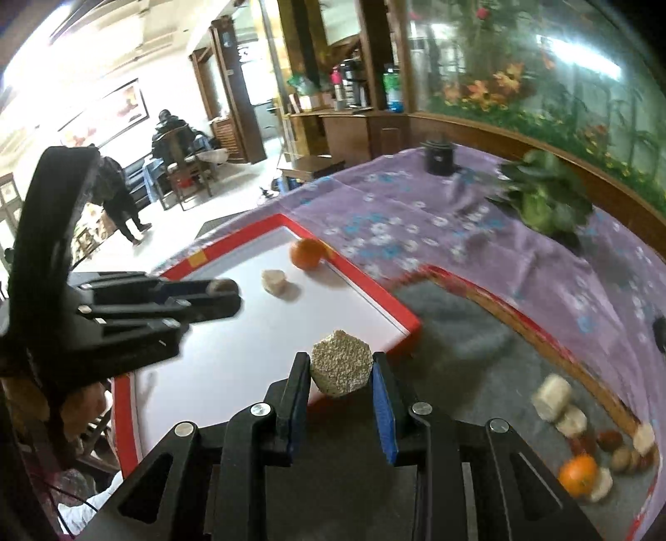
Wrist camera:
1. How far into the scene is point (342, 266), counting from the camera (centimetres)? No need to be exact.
25 centimetres.
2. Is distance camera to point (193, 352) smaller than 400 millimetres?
Yes.
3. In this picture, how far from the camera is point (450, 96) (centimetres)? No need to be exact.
93 centimetres.
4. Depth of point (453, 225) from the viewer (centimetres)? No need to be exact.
31 centimetres.
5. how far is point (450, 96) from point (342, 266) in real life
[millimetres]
1351 millimetres.
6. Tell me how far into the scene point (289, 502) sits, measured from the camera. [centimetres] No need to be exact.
13 centimetres.
